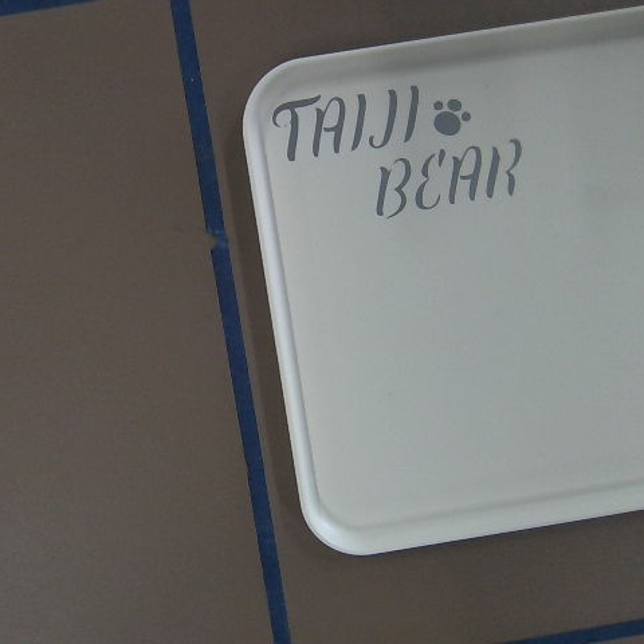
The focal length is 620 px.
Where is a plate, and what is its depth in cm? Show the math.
Position in the image: (450, 377)
Opposite edges: (448, 37), (524, 529)
Size in the image = sqrt((524 - 448)^2 + (529 - 37)^2) = 498 px
True size ≈ 26.9 cm
Distance from the camera = focal length * true size / size in the image = 620 * 26.9 / 498 = 33.5 cm
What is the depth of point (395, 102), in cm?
32.9
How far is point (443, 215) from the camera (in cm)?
33.5
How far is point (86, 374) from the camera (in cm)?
34.3
